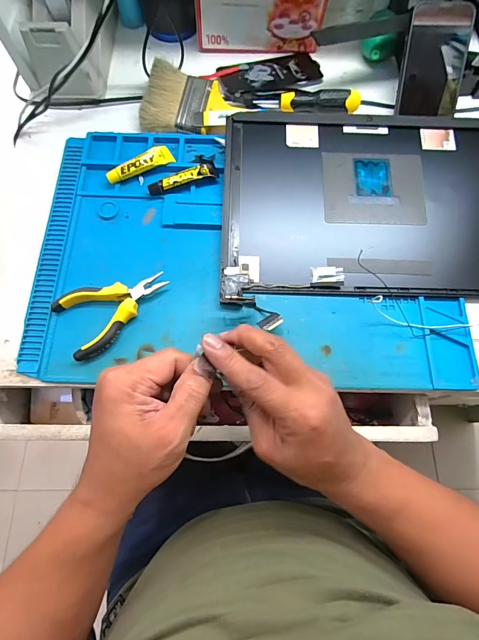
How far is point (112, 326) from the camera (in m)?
0.36
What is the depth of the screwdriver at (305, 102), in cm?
46.0
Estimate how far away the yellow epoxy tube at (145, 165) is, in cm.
42.3
